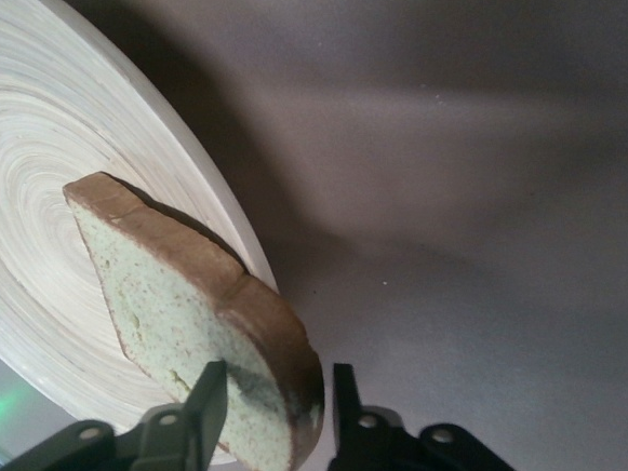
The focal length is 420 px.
depth to the spot at pixel (498,358) (meters) = 0.182
distance from the spot at pixel (229,137) to the spot at pixel (433,94) (meters) = 0.086
the spot at pixel (40,354) or the spot at pixel (438,265) farther away = spot at pixel (40,354)
